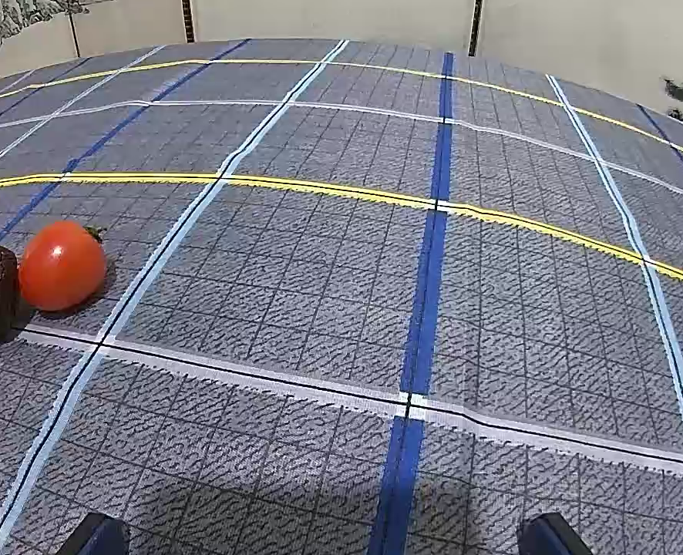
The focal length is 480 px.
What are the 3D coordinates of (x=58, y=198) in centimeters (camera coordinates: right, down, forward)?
(-15.0, -5.0, 22.2)

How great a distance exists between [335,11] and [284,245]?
69.7 centimetres

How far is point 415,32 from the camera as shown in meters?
0.72

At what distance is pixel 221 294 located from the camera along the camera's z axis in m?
0.16

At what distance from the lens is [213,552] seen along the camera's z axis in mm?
97

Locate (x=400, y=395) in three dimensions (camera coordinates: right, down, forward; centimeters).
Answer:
(1.7, 3.4, 13.4)

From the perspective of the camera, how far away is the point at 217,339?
148 millimetres

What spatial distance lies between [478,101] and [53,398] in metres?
0.33

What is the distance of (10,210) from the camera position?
21.8cm

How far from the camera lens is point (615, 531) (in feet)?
0.33

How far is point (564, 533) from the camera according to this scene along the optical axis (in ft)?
0.27

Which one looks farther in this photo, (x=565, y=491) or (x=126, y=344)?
(x=126, y=344)

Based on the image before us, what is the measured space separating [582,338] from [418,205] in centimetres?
9.2

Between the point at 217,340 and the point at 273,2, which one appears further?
the point at 273,2

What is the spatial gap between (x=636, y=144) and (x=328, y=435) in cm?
34.3

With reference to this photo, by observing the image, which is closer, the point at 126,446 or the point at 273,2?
the point at 126,446

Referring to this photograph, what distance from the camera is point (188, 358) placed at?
0.467 ft

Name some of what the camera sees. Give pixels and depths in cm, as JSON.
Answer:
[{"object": "table", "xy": [481, 323], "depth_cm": 15.7}, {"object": "red tomato", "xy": [62, 265], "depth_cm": 14.5}]
